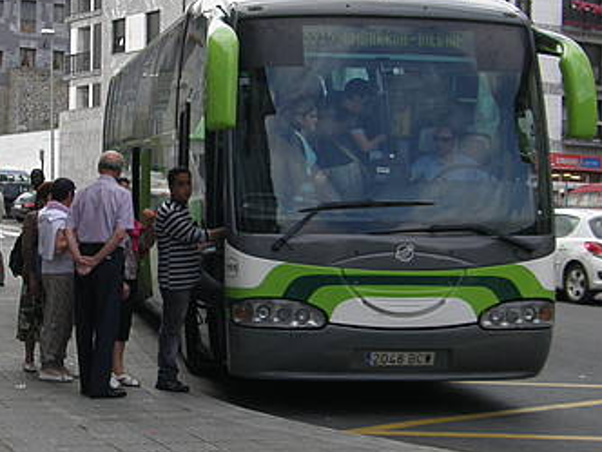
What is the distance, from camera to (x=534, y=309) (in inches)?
419

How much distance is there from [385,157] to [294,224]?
86 cm

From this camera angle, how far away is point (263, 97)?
10.6m

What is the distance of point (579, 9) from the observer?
65.5 m

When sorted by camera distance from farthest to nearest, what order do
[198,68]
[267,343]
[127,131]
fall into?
[127,131] > [198,68] > [267,343]

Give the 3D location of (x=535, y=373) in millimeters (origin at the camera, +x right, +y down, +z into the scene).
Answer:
(1810, 1136, 10886)

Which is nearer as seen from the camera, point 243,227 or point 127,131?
point 243,227

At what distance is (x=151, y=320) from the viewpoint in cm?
1798

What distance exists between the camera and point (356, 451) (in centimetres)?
865

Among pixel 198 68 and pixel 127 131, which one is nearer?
pixel 198 68

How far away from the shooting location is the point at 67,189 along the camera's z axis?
1130cm

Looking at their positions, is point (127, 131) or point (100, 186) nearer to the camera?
point (100, 186)

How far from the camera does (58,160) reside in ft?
221

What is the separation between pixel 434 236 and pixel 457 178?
506 mm

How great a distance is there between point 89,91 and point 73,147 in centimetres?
281

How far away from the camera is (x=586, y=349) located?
1603 centimetres

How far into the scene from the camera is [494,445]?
974 centimetres

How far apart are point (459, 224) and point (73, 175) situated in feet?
178

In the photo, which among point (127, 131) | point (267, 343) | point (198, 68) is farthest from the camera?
point (127, 131)

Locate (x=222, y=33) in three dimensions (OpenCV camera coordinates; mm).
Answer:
(-583, -1424, 10169)

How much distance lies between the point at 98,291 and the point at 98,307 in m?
0.13

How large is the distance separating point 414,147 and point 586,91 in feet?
4.61

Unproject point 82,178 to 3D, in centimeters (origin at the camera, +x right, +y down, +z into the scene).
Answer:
(-966, -209, 6043)
